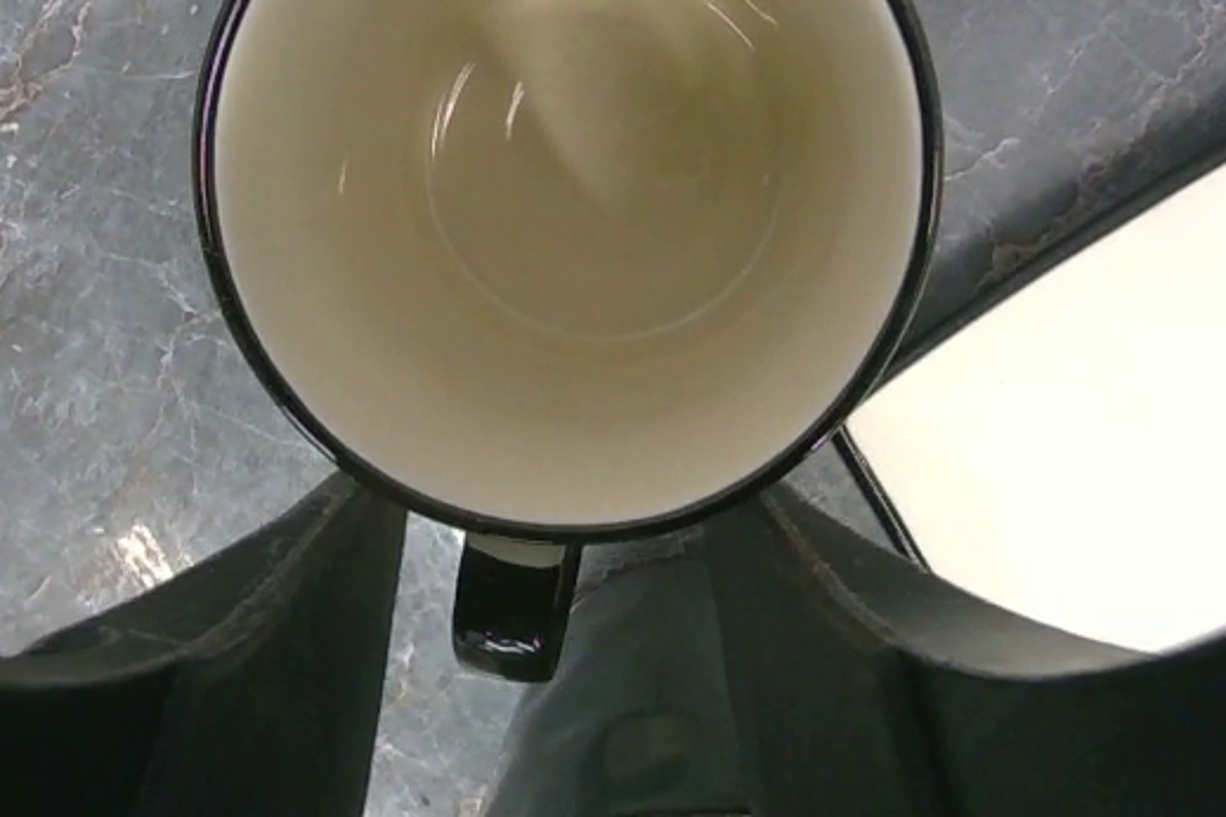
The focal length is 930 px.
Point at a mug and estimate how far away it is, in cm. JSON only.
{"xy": [568, 116], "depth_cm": 14.8}
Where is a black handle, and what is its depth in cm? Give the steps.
Location: (516, 584)
Edge pixels: (457, 601), (564, 616)
Size in pixels = sqrt((564 - 457)^2 + (616 - 601)^2) = 108 px
Actual size ≈ 1.6 cm
Depth = focal length * actual size / size in pixels = 930 * 1.6 / 108 = 13.8 cm
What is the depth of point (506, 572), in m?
0.132
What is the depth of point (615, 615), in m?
0.183
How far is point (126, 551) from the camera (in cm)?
22.4
